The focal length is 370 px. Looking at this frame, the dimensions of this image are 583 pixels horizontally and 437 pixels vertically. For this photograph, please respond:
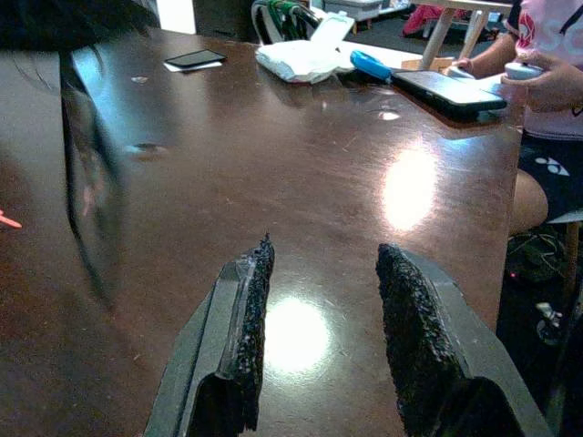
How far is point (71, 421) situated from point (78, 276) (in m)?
0.090

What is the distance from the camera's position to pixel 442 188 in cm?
30.5

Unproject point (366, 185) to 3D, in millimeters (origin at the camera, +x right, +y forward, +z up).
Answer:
(64, 309, 22)

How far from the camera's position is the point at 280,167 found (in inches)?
13.35

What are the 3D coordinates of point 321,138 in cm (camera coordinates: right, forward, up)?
(3.3, 39.5, 7.8)

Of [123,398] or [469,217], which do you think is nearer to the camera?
[123,398]

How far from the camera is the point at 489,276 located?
0.710ft

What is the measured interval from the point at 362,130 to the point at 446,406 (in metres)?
0.371

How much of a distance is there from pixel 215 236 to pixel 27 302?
0.360 ft

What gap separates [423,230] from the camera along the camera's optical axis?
0.841 feet

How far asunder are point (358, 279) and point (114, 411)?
5.34 inches

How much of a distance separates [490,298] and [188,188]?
230mm

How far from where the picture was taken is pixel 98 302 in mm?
200

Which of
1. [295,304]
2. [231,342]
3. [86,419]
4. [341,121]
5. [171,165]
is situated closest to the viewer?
[231,342]

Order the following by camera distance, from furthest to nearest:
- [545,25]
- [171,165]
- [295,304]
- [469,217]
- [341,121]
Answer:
[545,25] → [341,121] → [171,165] → [469,217] → [295,304]

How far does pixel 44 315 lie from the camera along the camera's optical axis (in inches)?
7.63

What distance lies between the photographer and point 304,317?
0.194 metres

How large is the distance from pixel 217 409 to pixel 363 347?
12.2 cm

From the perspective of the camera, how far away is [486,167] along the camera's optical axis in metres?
0.336

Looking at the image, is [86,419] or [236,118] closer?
[86,419]

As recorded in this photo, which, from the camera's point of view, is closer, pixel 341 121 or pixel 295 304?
pixel 295 304

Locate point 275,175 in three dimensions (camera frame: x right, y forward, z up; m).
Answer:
(-0.013, 0.327, 0.032)

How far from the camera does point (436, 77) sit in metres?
0.551
